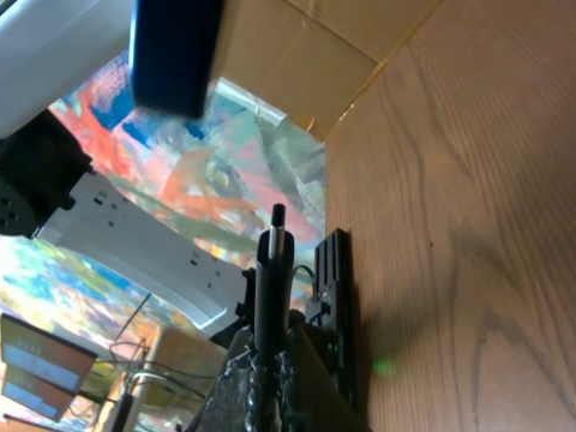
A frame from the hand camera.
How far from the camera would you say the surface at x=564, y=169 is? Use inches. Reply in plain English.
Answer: The estimated depth of the surface at x=564, y=169 from the camera is 13.4 inches.
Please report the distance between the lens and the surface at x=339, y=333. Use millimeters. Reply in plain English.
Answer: The z-distance from the camera to the surface at x=339, y=333 is 468 millimeters.
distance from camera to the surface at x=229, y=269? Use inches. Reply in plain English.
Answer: Looking through the camera, the surface at x=229, y=269 is about 15.8 inches away.
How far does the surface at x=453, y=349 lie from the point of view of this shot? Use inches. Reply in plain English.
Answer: The surface at x=453, y=349 lies at roughly 13.9 inches from the camera.
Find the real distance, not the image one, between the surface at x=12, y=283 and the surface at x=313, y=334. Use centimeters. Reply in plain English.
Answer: In the real scene, the surface at x=12, y=283 and the surface at x=313, y=334 are separated by 156.2 centimeters, point to point.
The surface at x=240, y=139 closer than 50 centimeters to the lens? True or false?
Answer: False
